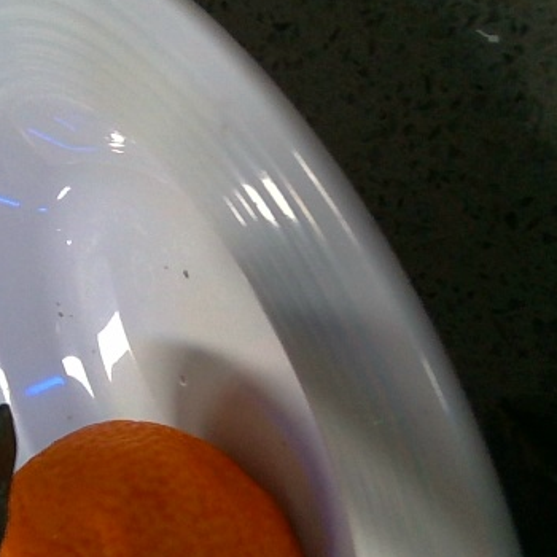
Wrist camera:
Where does the plate at (150, 247) sit, left or right, with respect to the gripper?
[A] left
[B] right
[A] left
What is the up/down distance the TCP must travel in the tool frame to align with the orange at (144, 546)?
[A] 3 cm down
[B] 3 cm up
[A] 3 cm down
Does the TCP fall short of the plate at (150, 247) after 20 cm along its heading?
[A] Yes
[B] No
[B] No
Which way should the end effector shift to line up with the orange at (144, 546), left or right?
[A] right
[B] left
[B] left
